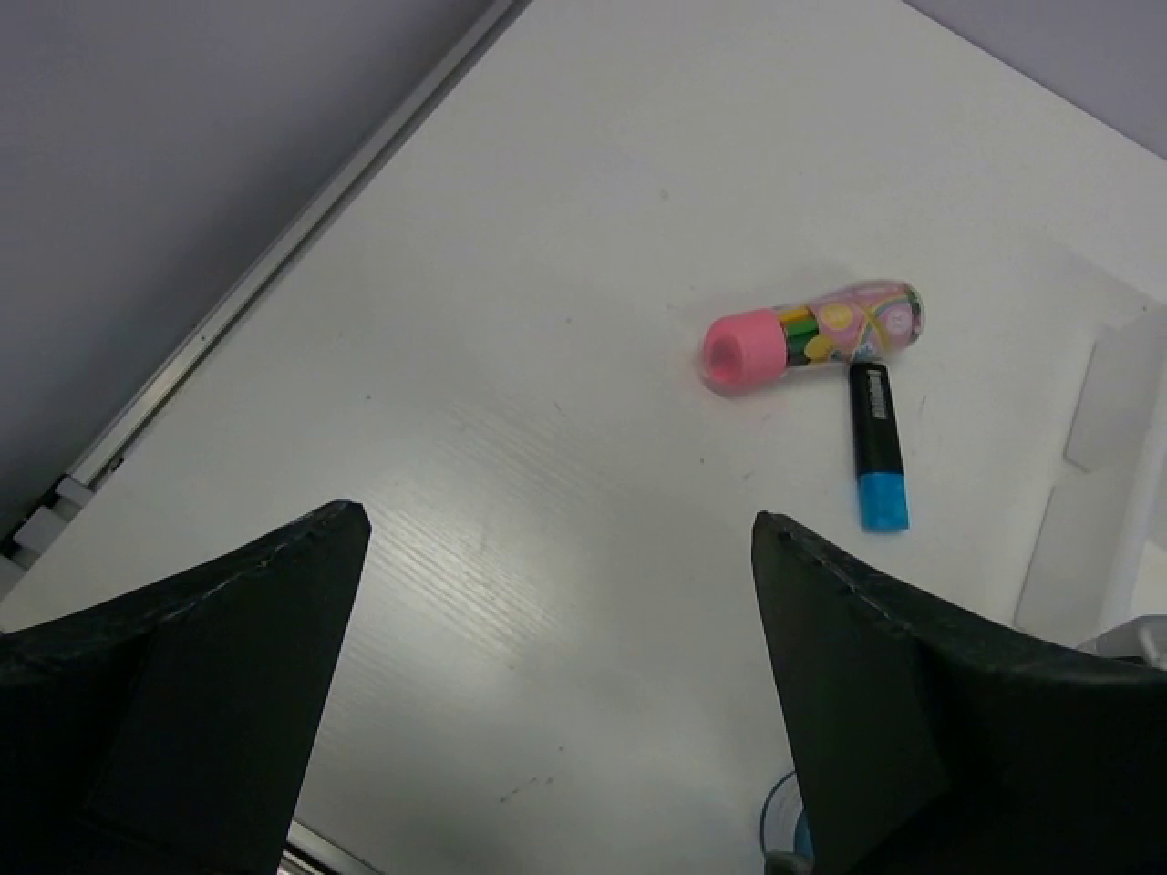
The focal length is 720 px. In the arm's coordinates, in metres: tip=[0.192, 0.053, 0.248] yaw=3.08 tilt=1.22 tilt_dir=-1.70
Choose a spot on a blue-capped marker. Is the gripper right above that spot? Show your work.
Blue-capped marker: pixel (872, 411)
Where the gripper would land: (489, 621)
Offset right in the picture ~ 0.223 m
Offset up in the picture ~ 0.128 m
Picture right, in the arm's axes = (cos(yaw), sin(yaw)) = (cos(3.08), sin(3.08)) = (-0.998, 0.062)
Picture up, in the arm's axes = (-sin(yaw), cos(yaw)) = (-0.062, -0.998)
Move = offset right * picture right + offset up * picture up = 0.223 * (-0.998, 0.062) + 0.128 * (-0.062, -0.998) = (-0.230, -0.114) m
Goal = tip + move = (0.192, 0.053) + (-0.230, -0.114) = (-0.038, -0.061) m
Distance to move = sqrt((-0.230)**2 + (-0.114)**2) = 0.257 m
Lined up (within 0.02 m)? 0.257 >= 0.02, so no
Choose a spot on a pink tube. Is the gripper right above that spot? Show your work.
Pink tube: pixel (868, 319)
Where the gripper would land: (489, 621)
Offset right in the picture ~ 0.208 m
Offset up in the picture ~ 0.172 m
Picture right, in the arm's axes = (cos(yaw), sin(yaw)) = (cos(3.08), sin(3.08)) = (-0.998, 0.062)
Picture up, in the arm's axes = (-sin(yaw), cos(yaw)) = (-0.062, -0.998)
Move = offset right * picture right + offset up * picture up = 0.208 * (-0.998, 0.062) + 0.172 * (-0.062, -0.998) = (-0.218, -0.159) m
Goal = tip + move = (0.192, 0.053) + (-0.218, -0.159) = (-0.026, -0.106) m
Distance to move = sqrt((-0.218)**2 + (-0.159)**2) = 0.270 m
Lined up (within 0.02 m)? 0.270 >= 0.02, so no
